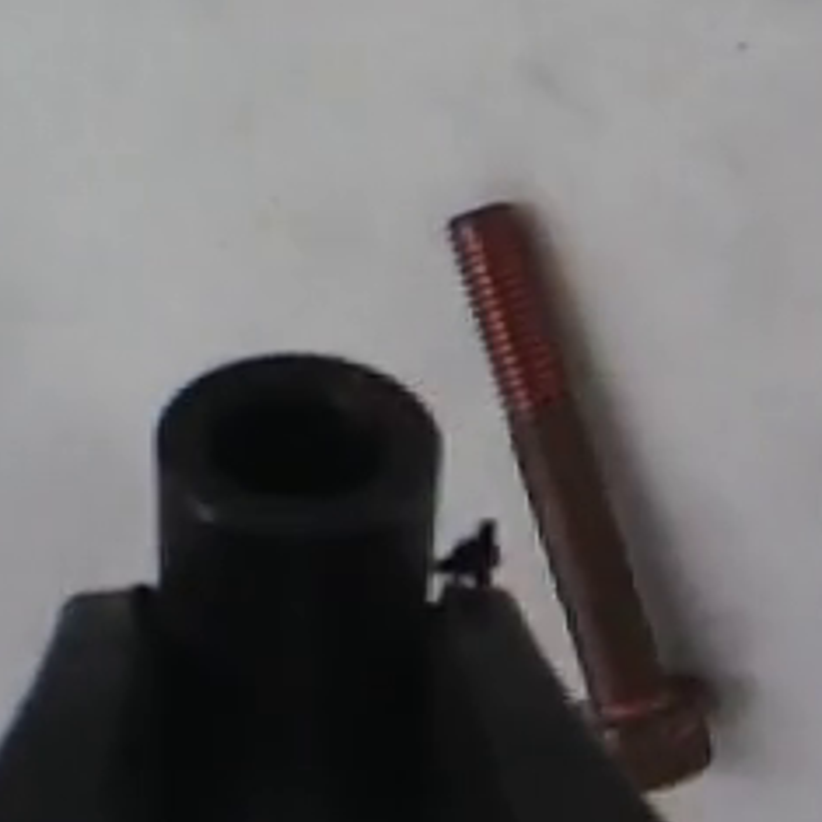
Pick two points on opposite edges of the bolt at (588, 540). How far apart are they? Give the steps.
True size: about 7.3 cm
Edges: (468, 216), (678, 780)
Size in the image = sqrt((678 - 468)^2 + (780 - 216)^2) = 602 px
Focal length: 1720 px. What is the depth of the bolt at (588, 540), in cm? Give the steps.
Depth = focal length * true size / size in the image = 1720 * 7.3 / 602 = 20.9 cm
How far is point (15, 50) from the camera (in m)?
0.26
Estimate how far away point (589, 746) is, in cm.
9.6
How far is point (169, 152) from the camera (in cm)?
24.8
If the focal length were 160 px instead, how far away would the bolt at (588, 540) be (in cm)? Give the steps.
Depth = focal length * true size / size in the image = 160 * 7.3 / 602 = 1.9 cm
